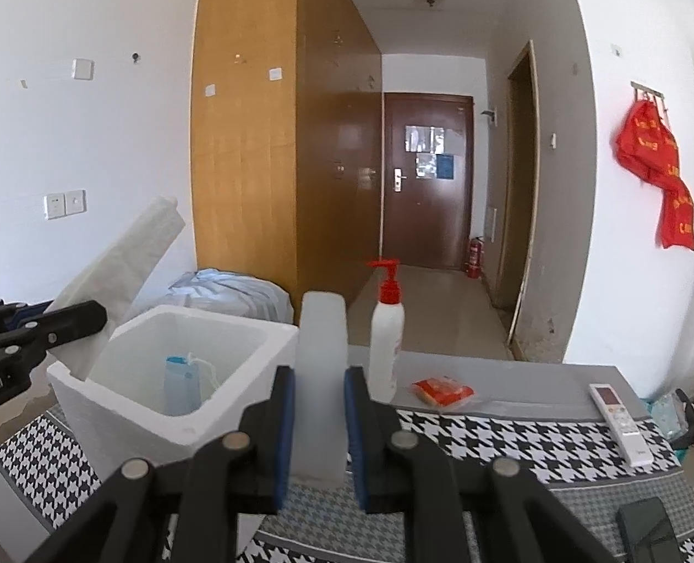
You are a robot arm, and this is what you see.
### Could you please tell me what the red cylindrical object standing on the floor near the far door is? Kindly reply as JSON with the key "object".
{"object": "fire extinguisher"}

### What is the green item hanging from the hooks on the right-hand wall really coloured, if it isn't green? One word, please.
Red

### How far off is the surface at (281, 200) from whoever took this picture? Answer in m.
1.449

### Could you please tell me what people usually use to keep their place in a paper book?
A bookmark

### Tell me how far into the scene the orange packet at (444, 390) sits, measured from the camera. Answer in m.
0.432

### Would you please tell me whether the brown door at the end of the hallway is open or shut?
The brown door is shut.

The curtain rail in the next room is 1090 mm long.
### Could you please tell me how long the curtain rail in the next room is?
1090 mm

